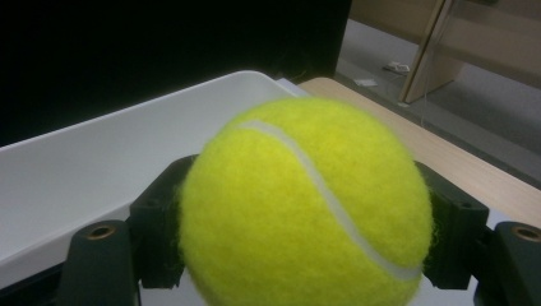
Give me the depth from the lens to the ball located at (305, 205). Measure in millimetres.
around 54 millimetres
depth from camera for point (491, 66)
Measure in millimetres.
around 1288 millimetres
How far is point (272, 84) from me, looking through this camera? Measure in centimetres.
around 25.8 centimetres
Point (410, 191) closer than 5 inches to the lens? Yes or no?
yes
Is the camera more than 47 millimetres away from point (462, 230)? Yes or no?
yes
